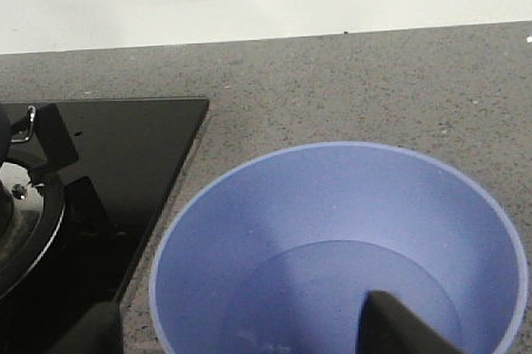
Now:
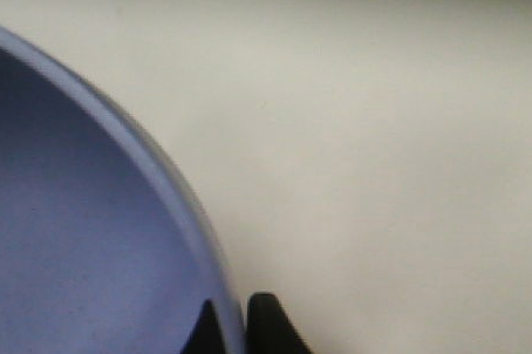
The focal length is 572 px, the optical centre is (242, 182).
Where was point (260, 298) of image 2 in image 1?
on the gripper
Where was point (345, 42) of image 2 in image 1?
out of view
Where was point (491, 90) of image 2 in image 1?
out of view
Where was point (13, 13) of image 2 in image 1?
out of view
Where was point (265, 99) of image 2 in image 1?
out of view
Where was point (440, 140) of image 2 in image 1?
out of view
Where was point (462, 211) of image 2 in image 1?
out of view
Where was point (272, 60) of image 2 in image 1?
out of view
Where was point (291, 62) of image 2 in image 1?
out of view
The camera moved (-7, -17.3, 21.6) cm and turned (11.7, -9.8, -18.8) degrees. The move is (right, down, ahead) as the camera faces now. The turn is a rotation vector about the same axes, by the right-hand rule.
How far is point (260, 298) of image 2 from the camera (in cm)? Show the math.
Match in image 1: it moves with the camera, so can't triangulate
Depth ≈ 11.3 cm
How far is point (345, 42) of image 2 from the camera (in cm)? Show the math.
Match in image 1: out of view, so can't triangulate
Depth ≈ 30.6 cm
